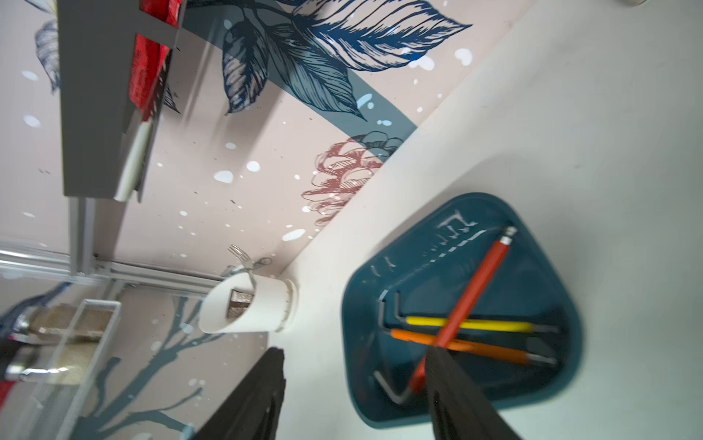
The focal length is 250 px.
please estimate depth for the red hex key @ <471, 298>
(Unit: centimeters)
25.1
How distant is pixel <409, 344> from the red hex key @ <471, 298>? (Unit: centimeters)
11.0
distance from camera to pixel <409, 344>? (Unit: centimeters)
31.6
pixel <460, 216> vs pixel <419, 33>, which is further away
pixel <419, 33>
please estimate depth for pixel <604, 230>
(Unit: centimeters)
20.7
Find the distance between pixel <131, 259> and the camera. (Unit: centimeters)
57.4
